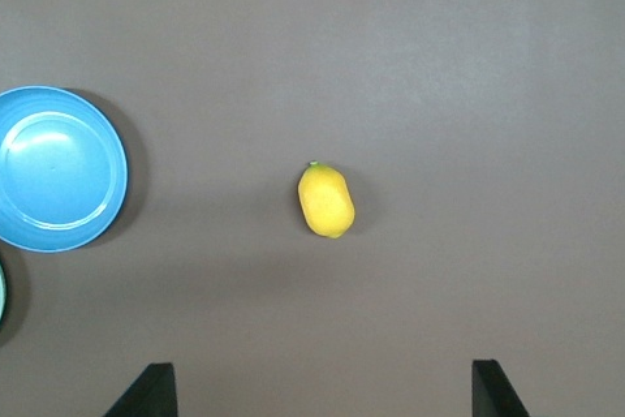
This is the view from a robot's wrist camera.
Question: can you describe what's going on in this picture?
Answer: a yellow lemon sits by itself near the middle of a plain grey surface. there's a round blue plate cut off by the left edge, with a bit of another rounded item just below it. two dark gripper fingers poke in from the bottom.

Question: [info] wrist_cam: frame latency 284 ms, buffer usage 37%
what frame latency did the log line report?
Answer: the frame latency was 284 ms.

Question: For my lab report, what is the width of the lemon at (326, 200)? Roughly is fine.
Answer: 57mm

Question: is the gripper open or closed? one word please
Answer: open

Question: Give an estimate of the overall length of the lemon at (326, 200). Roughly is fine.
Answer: 92mm

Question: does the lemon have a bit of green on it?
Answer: yes, there's a bit of green at its top end.

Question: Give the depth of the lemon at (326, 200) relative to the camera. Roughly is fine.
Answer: 571mm

